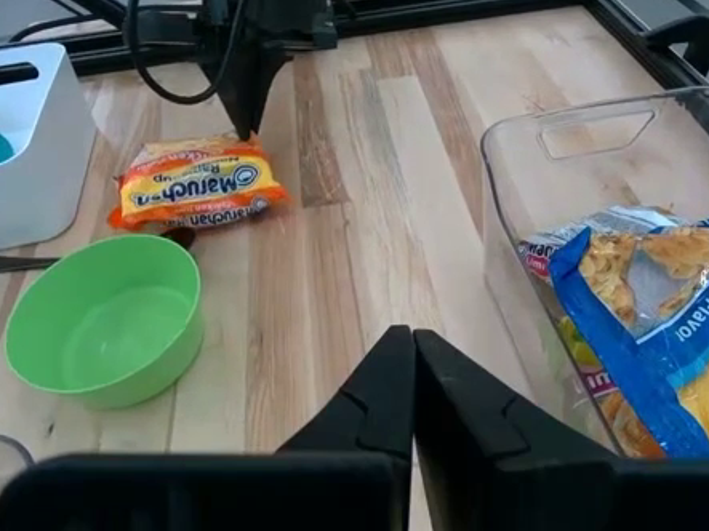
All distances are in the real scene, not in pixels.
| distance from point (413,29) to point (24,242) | 47.1 cm |
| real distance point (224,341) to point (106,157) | 26.7 cm |
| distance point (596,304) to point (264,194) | 27.1 cm |
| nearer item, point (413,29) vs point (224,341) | point (224,341) |
